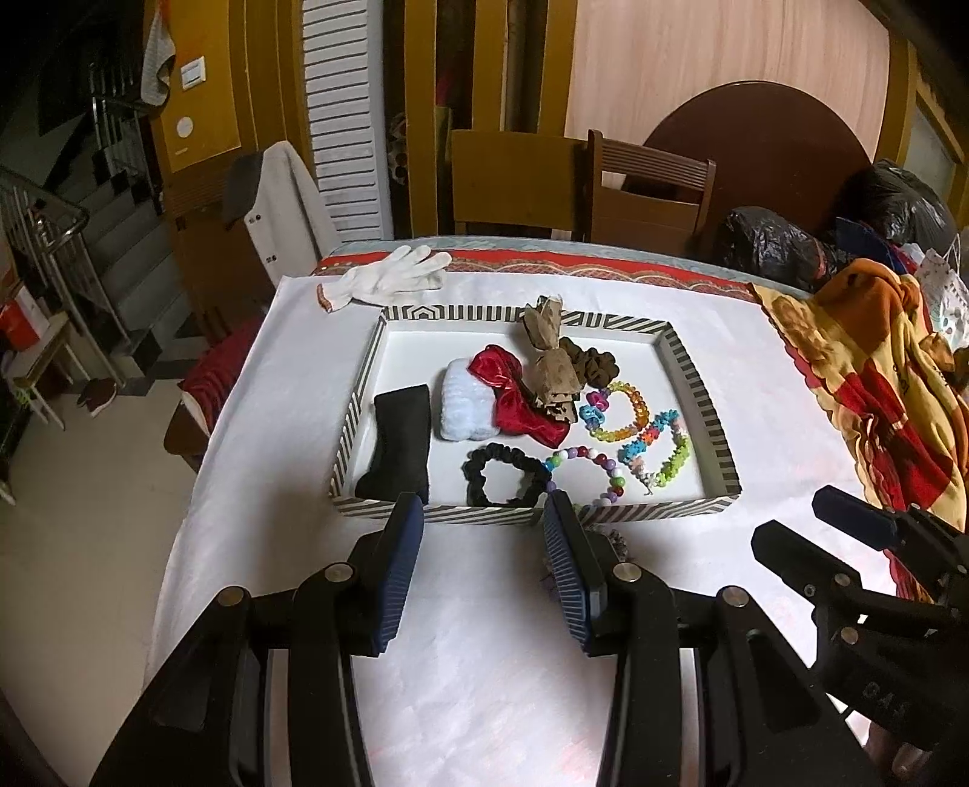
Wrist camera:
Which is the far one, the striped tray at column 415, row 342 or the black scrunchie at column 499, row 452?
The more distant is the striped tray.
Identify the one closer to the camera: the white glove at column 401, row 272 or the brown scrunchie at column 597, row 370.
The brown scrunchie.
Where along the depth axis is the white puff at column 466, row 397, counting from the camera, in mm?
The white puff at column 466, row 397 sits about 305 mm away.
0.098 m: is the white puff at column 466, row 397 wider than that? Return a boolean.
False
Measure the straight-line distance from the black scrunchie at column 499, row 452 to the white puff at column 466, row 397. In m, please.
Estimated: 0.053 m.
